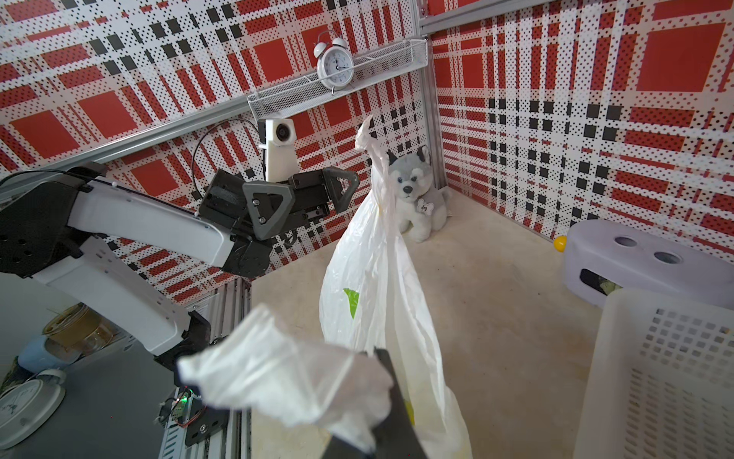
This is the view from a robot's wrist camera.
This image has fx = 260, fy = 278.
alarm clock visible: yes
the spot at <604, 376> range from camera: 29 centimeters
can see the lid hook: no
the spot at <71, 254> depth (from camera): 32 centimeters
